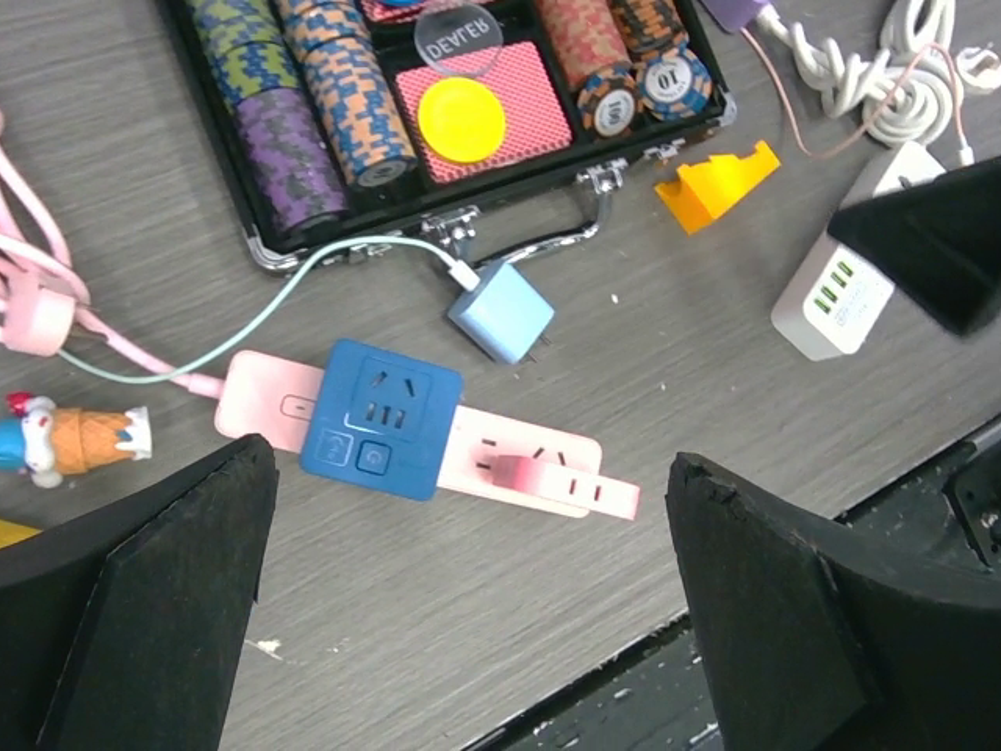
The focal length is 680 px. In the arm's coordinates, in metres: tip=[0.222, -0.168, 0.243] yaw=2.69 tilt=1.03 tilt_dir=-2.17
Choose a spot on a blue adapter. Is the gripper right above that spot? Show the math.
Blue adapter: pixel (380, 418)
Where the gripper would land: (394, 467)
Gap right in the image: about -0.006 m
Gap up in the image: about 0.021 m
Image right, in the arm's axes = (cos(yaw), sin(yaw)) = (cos(2.69), sin(2.69)) = (-0.900, 0.436)
Image up, in the arm's axes = (-sin(yaw), cos(yaw)) = (-0.436, -0.900)
Move = gap right * image right + gap up * image up = -0.006 * (-0.900, 0.436) + 0.021 * (-0.436, -0.900) = (-0.004, -0.022) m
Target = tip + move = (0.222, -0.168) + (-0.004, -0.022) = (0.218, -0.190) m
Distance to move = sqrt((-0.004)^2 + (-0.022)^2) = 0.022 m
Lined up (within 0.02 m)? 0.022 >= 0.02, so no
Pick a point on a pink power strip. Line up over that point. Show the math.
Pink power strip: pixel (537, 470)
Where the gripper would land: (394, 467)
Gap right in the image: about 0.065 m
Gap up in the image: about -0.001 m
Image right, in the arm's axes = (cos(yaw), sin(yaw)) = (cos(2.69), sin(2.69)) = (-0.900, 0.436)
Image up, in the arm's axes = (-sin(yaw), cos(yaw)) = (-0.436, -0.900)
Move = gap right * image right + gap up * image up = 0.065 * (-0.900, 0.436) + (-0.001) * (-0.436, -0.900) = (-0.058, 0.029) m
Target = tip + move = (0.222, -0.168) + (-0.058, 0.029) = (0.164, -0.139) m
Distance to move = sqrt((-0.058)^2 + 0.029^2) = 0.065 m
Lined up before moving (within 0.02 m)? 0.065 >= 0.02, so no
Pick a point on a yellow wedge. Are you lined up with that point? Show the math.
Yellow wedge: pixel (715, 182)
Where the gripper would land: (394, 467)
Gap right in the image: about 0.197 m
Gap up in the image: about 0.172 m
Image right, in the arm's axes = (cos(yaw), sin(yaw)) = (cos(2.69), sin(2.69)) = (-0.900, 0.436)
Image up, in the arm's axes = (-sin(yaw), cos(yaw)) = (-0.436, -0.900)
Move = gap right * image right + gap up * image up = 0.197 * (-0.900, 0.436) + 0.172 * (-0.436, -0.900) = (-0.252, -0.069) m
Target = tip + move = (0.222, -0.168) + (-0.252, -0.069) = (-0.030, -0.237) m
Distance to move = sqrt((-0.252)^2 + (-0.069)^2) = 0.261 m
Lined up (within 0.02 m)? 0.261 >= 0.02, so no
